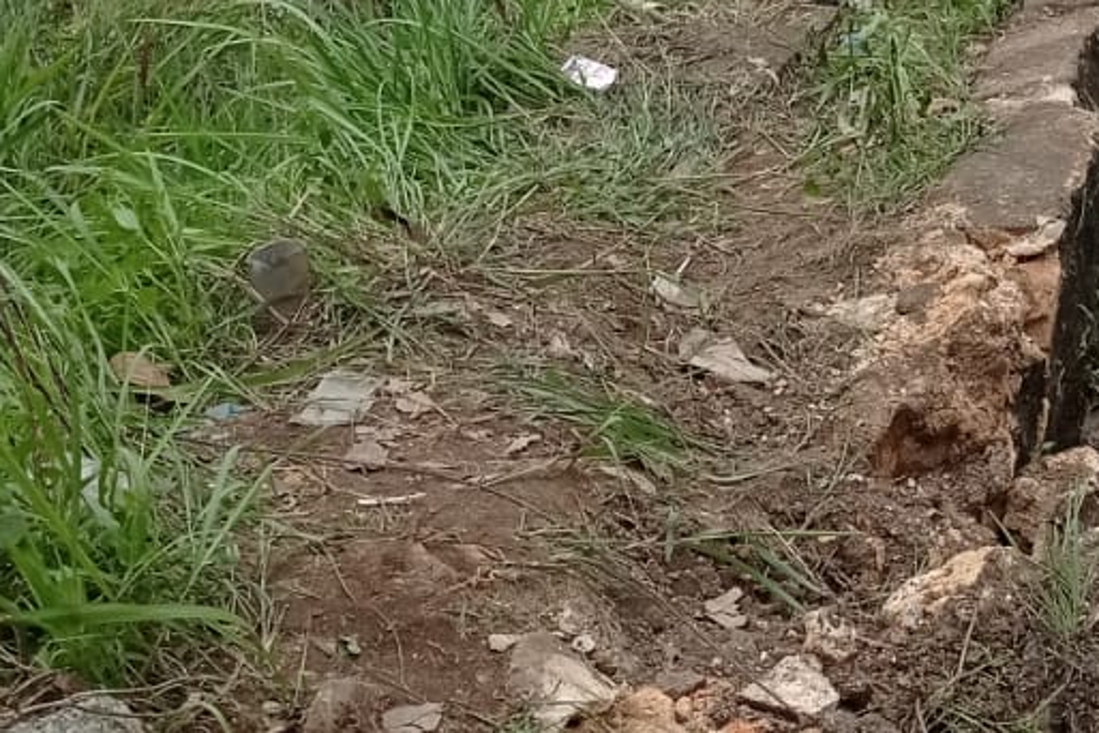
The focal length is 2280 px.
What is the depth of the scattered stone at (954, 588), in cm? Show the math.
Edge pixels: (884, 623), (1008, 553)
True size ≈ 17.5 cm
Size in pixels = √((1008 − 884)² + (623 − 553)²) = 142 px
Depth = focal length × true size / size in pixels = 2280 × 17.5 / 142 = 281.0 cm
